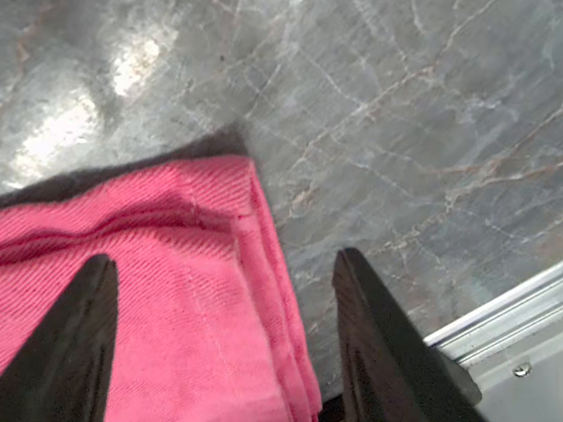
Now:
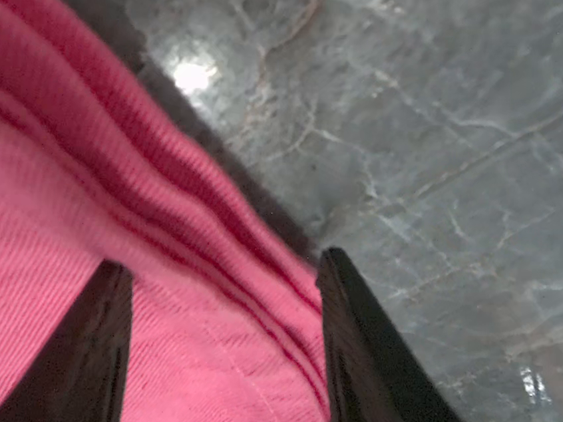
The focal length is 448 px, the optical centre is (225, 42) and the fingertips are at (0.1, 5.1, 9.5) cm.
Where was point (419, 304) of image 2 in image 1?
[377, 126]
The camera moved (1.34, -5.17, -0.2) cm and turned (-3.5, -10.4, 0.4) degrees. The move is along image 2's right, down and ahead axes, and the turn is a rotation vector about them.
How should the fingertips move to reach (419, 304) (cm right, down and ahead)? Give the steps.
Match in image 1: (377, 126)
Lens distortion: small
With the camera's turn undone = (377, 126) rotated by (3.5, 10.4, -0.4) degrees = (473, 102)
Shift in y = 102 - 304 = -202 px
Pixels from centre = 102 - 42 = 60 px
Depth = (focal length · move down - pixels from centre · move ahead) / shift = (448 · (-5.17) - 60 · (-0.2)) / (-202) = (-2316.16 - (-12)) / (-202) = -2304.16 / (-202) = 11.4 cm
Right of the camera ≈ 5.0 cm
Down from the camera ≈ 6.2 cm
Offset = (right, down, depth) - fingertips = (5.0, 6.2, 11.4) - (0.1, 5.1, 9.5) = (4.9, 1.1, 1.9) cm
Is that point where the fingertips would close? no
